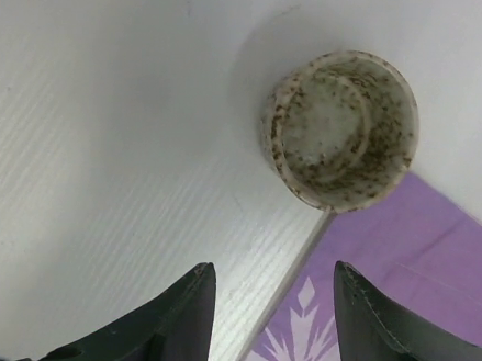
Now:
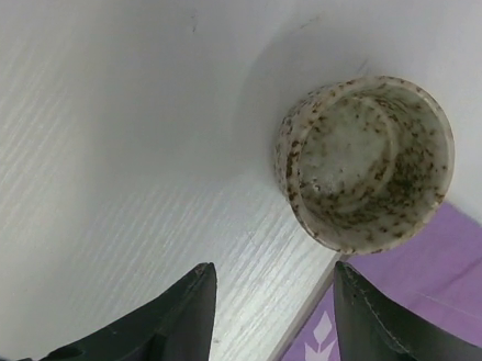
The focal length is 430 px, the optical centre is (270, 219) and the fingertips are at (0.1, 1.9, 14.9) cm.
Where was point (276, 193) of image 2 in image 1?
[262, 162]
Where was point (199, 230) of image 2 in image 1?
[191, 200]
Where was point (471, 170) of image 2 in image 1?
[438, 147]
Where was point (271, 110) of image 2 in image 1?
[257, 89]
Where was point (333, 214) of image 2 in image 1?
[314, 183]
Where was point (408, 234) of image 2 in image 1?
[381, 194]
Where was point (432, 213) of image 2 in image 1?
[401, 176]
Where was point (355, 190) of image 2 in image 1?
[333, 161]
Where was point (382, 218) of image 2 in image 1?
[357, 184]
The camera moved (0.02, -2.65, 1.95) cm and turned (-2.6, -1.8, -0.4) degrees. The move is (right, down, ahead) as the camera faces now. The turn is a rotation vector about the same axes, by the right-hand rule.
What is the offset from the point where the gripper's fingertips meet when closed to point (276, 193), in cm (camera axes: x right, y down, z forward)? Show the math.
In image 1: (262, 162)
Lens distortion: small
Without the rotation = (262, 162) rotated by (2.6, 1.8, 0.4) degrees = (276, 142)
Shift in y = 142 - 193 = -51 px
Pixels from centre = 142 - 219 = -77 px
Depth = (focal length * move down - pixels from centre * move ahead) / shift = (430 * (-2.65) - (-77) * 1.95) / (-51) = (-1139.5 - (-150.15)) / (-51) = -989.35 / (-51) = 19.4 cm
Right of the camera = (x - centre x) * depth / focal length = (276 - 270) * 19.4 / 430 = 0.3 cm
Down from the camera = (y - centre y) * depth / focal length = (193 - 219) * 19.4 / 430 = -1.2 cm
From the fingertips = (right, down, depth) - fingertips = (0.3, -1.2, 19.4) - (0.1, 1.9, 14.9) = (0.2, -3.1, 4.5) cm
Between the fingers? no
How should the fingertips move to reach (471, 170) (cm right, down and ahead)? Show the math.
In image 1: (438, 147)
Lens distortion: small
Without the rotation = (438, 147) rotated by (2.6, 1.8, 0.4) degrees = (456, 127)
Shift in y = 127 - 170 = -43 px
Pixels from centre = 127 - 219 = -92 px
Depth = (focal length * move down - pixels from centre * move ahead) / shift = (430 * (-2.65) - (-92) * 1.95) / (-43) = (-1139.5 - (-179.4)) / (-43) = -960.1 / (-43) = 22.3 cm
Right of the camera = (x - centre x) * depth / focal length = (471 - 270) * 22.3 / 430 = 10.4 cm
Down from the camera = (y - centre y) * depth / focal length = (170 - 219) * 22.3 / 430 = -2.5 cm
From the fingertips = (right, down, depth) - fingertips = (10.4, -2.5, 22.3) - (0.1, 1.9, 14.9) = (10.3, -4.4, 7.4) cm
Between the fingers? no
